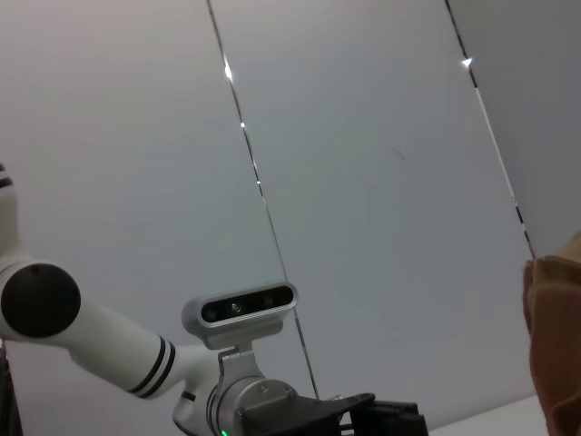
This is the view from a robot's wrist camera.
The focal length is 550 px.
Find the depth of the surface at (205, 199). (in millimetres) Roughly 850 millimetres
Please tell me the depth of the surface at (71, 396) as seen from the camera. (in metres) Roughly 0.749 metres
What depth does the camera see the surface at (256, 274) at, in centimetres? Roughly 84.0 centimetres
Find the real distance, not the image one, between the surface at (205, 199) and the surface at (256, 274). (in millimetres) Roughly 141 millimetres
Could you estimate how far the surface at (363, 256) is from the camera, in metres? Roughly 0.873 metres
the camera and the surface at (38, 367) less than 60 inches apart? Yes
